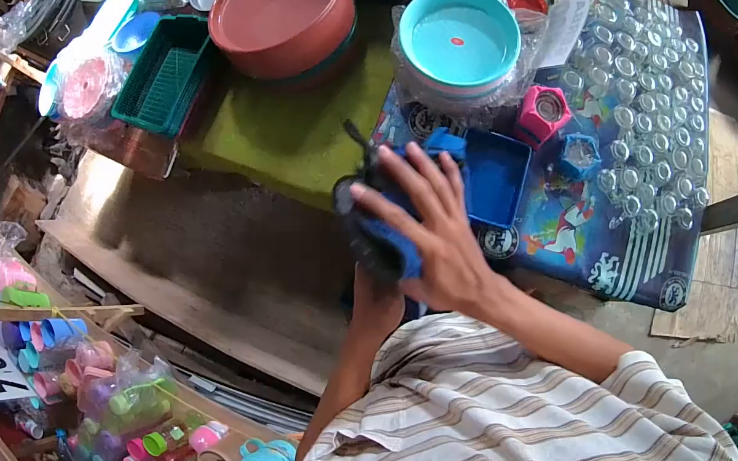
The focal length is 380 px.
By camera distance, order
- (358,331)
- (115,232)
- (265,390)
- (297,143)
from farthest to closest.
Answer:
(115,232) > (265,390) > (297,143) > (358,331)

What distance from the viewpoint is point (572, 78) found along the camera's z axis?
0.858 metres

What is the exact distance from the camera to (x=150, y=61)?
3.470ft

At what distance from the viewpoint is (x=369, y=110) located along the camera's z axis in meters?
1.017

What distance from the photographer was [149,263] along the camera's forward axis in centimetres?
173.4

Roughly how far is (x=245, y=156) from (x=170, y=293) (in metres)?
0.945

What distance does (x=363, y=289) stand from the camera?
42.4cm

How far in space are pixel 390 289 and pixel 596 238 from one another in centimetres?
77.2

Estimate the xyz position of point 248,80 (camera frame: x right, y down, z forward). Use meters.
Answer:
(-0.394, -0.475, 1.114)

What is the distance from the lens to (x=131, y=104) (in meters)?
1.038

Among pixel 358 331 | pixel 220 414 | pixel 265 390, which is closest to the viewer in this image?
pixel 358 331

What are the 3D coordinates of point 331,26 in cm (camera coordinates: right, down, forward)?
(-9.7, -50.7, 85.2)

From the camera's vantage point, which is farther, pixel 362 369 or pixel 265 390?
pixel 265 390

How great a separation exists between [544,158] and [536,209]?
142 mm

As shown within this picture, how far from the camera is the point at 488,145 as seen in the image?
944 millimetres

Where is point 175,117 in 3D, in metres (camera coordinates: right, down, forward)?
(-0.557, -0.305, 0.948)

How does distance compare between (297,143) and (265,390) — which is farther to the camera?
(265,390)

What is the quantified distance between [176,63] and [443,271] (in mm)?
1183

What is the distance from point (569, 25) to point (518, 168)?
0.466 m

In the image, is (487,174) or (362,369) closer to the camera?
(362,369)

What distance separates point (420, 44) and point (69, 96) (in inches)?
47.90

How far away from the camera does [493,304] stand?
0.368m

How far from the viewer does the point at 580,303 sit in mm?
1241
